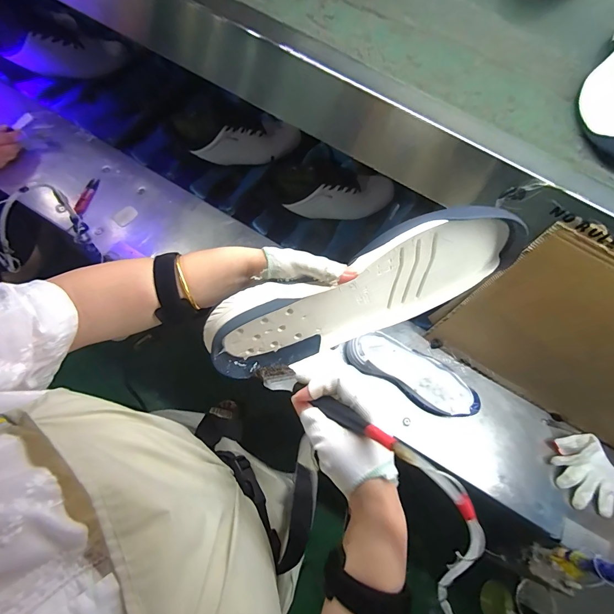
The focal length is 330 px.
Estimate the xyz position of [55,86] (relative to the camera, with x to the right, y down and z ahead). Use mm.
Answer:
(-739, -648, 982)

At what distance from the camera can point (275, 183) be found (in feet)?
2.665

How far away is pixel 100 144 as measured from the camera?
0.862 meters

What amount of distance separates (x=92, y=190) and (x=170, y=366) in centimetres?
49.9

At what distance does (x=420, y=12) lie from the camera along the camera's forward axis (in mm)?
460

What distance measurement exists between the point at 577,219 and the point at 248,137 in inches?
28.67

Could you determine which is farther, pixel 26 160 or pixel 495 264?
pixel 26 160

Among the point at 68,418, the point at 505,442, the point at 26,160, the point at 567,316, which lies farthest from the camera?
the point at 26,160

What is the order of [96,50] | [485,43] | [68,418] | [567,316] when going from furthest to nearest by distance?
[96,50], [567,316], [485,43], [68,418]

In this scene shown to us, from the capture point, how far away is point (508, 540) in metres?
0.705

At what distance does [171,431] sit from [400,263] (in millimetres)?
278

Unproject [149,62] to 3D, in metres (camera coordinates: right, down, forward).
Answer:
(-0.452, -0.701, 0.956)

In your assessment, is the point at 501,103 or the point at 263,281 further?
the point at 501,103

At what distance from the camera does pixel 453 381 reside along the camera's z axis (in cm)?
68.7

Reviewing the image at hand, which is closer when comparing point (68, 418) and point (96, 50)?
point (68, 418)

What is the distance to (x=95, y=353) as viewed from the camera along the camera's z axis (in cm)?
84.3

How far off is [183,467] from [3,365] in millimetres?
152

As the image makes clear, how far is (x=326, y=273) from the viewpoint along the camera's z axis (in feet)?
1.065

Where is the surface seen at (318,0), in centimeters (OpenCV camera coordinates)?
(1.6, -41.2, 44.9)

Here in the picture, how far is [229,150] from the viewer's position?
2.794ft

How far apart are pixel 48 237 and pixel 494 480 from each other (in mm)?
1071

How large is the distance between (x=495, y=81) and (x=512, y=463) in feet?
2.195

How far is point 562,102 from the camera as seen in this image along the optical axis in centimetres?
41.9
